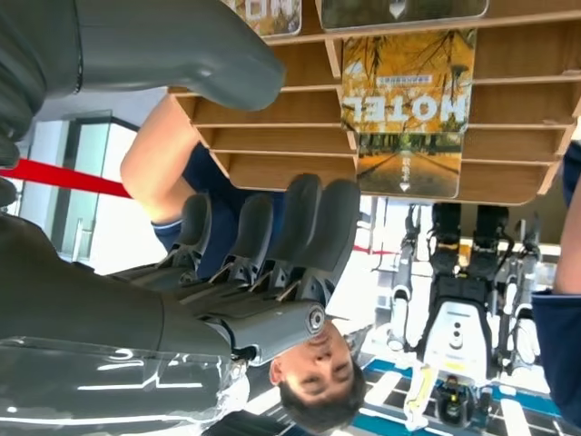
Determine the distance from pixel <357, 156> to the yellow hotel card located at <407, 109>. Reply in plain English.
About 5.5 cm, straight-line.
distance from camera to pixel <546, 37>? Reply in plain English.
About 15.6 cm.
Pixel <351, 80> vs pixel <357, 156>: is the first one nearer the camera?
Yes.
depth check: pixel <507, 94> vs pixel <400, 289>, which is farther
Reply in plain English.
Pixel <400, 289> sits farther back.
How much distance separates the camera from the yellow hotel card located at <407, 109>? Reply in plain English.
17.2 cm from the camera.
